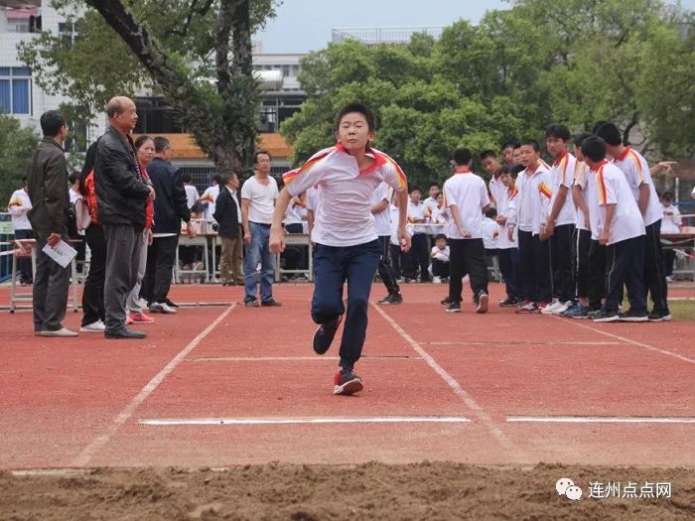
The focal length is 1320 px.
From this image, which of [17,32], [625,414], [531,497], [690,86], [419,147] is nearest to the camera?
[531,497]

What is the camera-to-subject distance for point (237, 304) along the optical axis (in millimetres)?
18328

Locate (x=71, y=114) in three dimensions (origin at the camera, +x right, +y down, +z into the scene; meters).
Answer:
(-8.36, -4.43, 40.12)

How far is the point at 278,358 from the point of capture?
10594 millimetres

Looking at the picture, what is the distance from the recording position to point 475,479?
5.57m

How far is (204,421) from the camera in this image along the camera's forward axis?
7273 mm

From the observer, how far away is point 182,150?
218 feet

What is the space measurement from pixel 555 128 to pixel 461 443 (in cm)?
912

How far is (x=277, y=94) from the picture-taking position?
3014 inches

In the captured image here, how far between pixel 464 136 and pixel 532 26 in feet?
25.4

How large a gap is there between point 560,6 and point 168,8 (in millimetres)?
37178

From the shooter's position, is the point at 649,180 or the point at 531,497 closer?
the point at 531,497

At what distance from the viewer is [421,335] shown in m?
12.8

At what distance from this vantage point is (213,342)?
39.6 ft

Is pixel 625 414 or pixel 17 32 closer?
pixel 625 414

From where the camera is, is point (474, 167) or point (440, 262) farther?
point (474, 167)

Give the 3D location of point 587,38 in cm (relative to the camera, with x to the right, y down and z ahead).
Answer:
(1201, -1114, 6625)

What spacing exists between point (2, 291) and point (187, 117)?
699 cm

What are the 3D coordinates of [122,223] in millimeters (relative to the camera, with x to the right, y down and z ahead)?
(-2040, -333, 12000)

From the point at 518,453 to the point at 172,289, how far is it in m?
18.6

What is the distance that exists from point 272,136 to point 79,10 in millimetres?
33240

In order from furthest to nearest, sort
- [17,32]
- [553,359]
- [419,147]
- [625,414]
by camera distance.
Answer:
[17,32]
[419,147]
[553,359]
[625,414]

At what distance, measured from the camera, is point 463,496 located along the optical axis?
5258 mm
